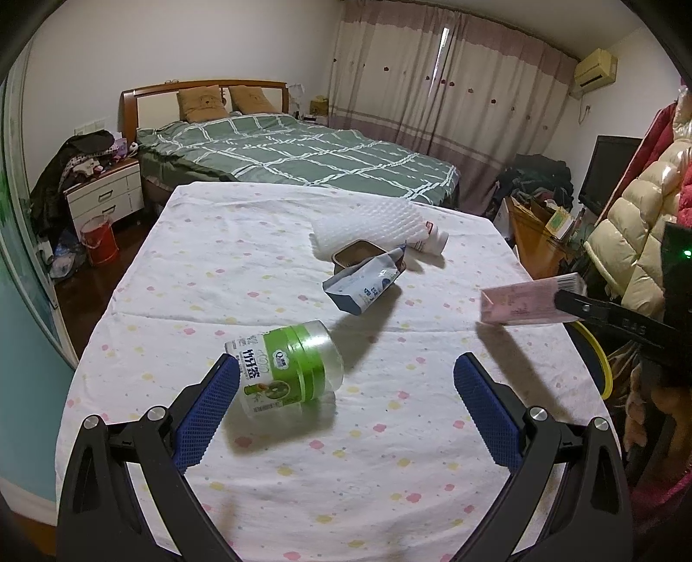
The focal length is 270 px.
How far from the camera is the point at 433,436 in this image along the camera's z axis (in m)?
0.174

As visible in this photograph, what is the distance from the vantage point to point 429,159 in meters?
1.945

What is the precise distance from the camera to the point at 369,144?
1.925 metres

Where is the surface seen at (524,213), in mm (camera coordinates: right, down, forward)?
(1295, -511, 1534)

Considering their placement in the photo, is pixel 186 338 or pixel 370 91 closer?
pixel 186 338

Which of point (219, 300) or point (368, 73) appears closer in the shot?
point (219, 300)

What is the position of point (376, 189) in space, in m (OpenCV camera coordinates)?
(0.133, -0.386, 1.023)

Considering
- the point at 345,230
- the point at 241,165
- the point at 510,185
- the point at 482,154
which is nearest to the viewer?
the point at 345,230

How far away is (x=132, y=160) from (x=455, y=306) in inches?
78.82

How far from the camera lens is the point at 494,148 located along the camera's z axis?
7.411 ft

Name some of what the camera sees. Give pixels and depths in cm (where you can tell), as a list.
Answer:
- table (242, 242): 31.6 cm
- green-labelled clear jar (288, 374)
- brown tin (357, 254)
- blue-white pouch (363, 287): 21.8 cm

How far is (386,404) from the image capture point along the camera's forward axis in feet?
0.629

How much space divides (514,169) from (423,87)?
55.06 inches

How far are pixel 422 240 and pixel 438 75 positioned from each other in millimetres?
3001

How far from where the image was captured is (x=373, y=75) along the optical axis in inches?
94.95

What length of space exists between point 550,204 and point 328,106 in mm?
2764

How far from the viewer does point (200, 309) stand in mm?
225

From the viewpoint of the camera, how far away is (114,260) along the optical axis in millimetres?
1169
